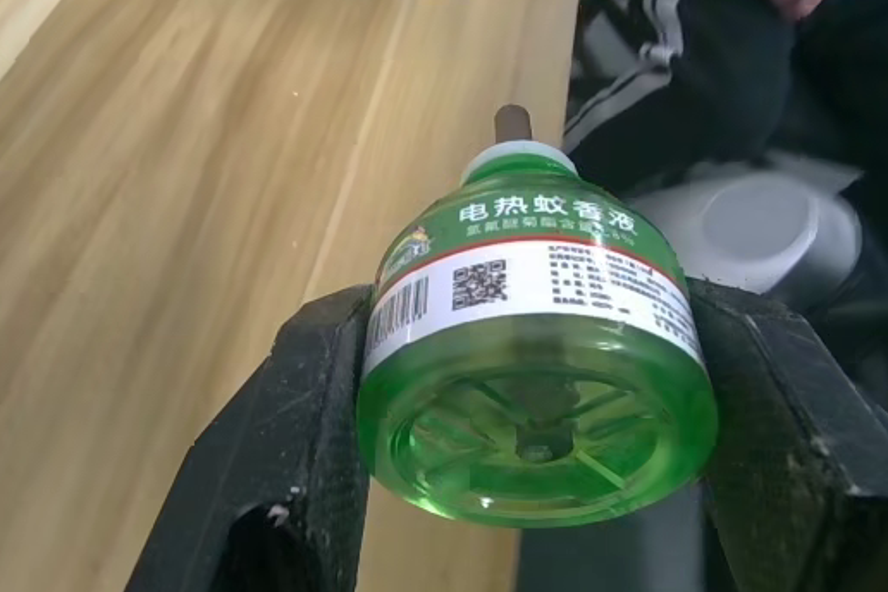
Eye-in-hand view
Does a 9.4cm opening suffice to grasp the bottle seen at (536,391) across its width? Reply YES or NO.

YES.

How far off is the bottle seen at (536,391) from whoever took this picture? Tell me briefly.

The camera sees the bottle seen at (536,391) at a depth of 0.072m.

